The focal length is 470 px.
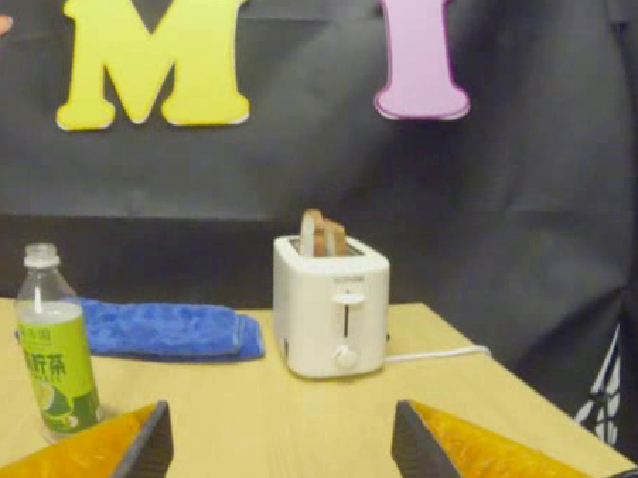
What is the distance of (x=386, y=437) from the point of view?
0.404 metres

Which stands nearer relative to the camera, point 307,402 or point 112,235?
point 307,402

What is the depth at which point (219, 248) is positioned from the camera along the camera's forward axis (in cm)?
74.5

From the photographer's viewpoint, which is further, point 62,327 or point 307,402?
point 307,402

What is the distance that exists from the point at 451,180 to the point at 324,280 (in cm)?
35.3

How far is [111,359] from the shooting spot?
1.853ft

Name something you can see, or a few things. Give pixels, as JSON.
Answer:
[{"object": "water bottle", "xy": [54, 341]}]

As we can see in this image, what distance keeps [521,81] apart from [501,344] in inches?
20.22

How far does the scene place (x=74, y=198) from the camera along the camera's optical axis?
724 millimetres

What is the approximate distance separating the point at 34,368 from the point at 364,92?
2.082 feet

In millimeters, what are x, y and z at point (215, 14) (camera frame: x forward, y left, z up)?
(699, 177, 448)

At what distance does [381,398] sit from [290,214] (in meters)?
0.373

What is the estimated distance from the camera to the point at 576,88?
25.19 inches

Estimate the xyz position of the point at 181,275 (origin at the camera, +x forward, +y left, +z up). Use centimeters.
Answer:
(75.3, 23.4, -7.2)

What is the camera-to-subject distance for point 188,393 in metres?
0.489

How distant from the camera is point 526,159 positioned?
69.9cm

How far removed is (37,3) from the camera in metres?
0.688

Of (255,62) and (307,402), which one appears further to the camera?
(255,62)
